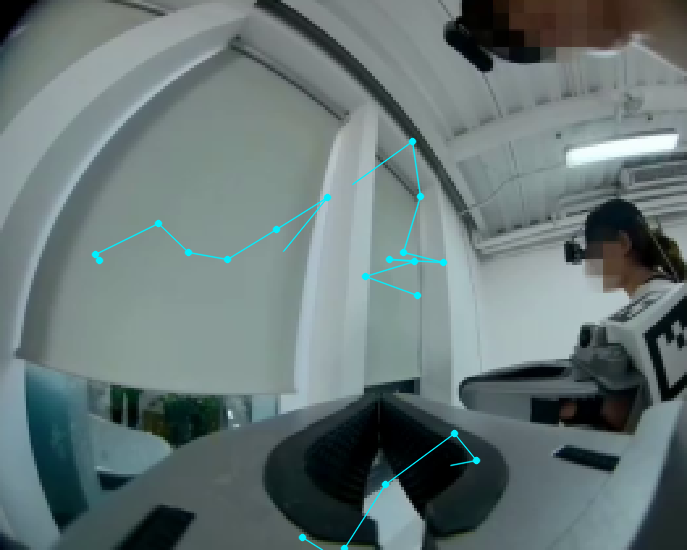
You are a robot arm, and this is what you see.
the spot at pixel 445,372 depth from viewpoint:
102 cm
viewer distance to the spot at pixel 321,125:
100 cm
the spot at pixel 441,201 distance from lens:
158 cm
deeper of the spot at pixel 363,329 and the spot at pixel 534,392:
the spot at pixel 363,329
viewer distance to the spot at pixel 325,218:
81 cm
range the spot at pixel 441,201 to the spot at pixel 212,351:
185 cm
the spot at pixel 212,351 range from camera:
48 cm
